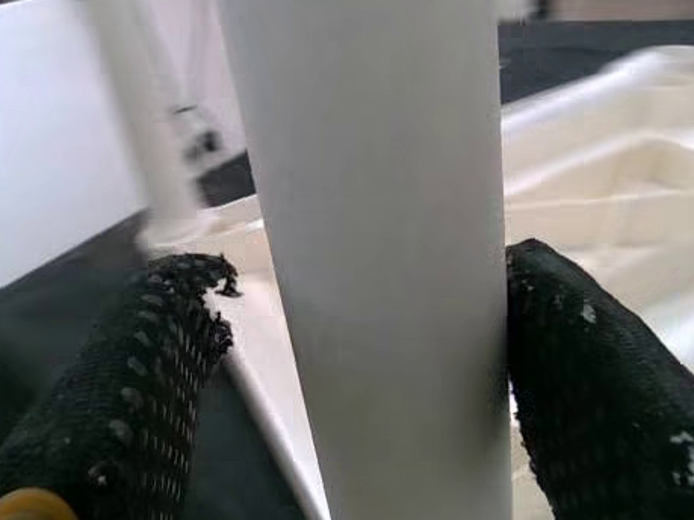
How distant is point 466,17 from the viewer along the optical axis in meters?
0.068

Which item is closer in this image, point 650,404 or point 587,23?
point 650,404

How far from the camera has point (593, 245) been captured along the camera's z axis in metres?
0.345

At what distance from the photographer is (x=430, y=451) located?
0.277 ft

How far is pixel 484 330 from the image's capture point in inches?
3.14

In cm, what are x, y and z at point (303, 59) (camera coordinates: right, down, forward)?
(-0.5, -2.2, 6.6)

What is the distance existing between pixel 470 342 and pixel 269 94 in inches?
1.56

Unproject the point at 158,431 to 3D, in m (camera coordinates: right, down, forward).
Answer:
(-0.022, 0.020, 0.071)

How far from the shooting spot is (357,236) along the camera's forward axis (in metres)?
0.072

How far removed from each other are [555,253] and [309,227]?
0.133 feet

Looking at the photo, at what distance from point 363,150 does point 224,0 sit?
2.4 centimetres

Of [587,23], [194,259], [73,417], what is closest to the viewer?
[73,417]

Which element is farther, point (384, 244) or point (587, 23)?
point (587, 23)

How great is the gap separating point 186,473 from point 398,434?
0.095 ft

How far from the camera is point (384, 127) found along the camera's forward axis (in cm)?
6.7

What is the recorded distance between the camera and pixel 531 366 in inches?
3.29

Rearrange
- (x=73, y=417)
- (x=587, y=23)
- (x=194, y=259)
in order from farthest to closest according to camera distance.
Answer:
(x=587, y=23)
(x=194, y=259)
(x=73, y=417)

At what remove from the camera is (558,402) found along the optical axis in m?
0.077

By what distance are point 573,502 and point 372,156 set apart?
45mm

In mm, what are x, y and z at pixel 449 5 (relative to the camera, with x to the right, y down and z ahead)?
(11, -28, 66)

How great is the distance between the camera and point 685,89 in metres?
0.466
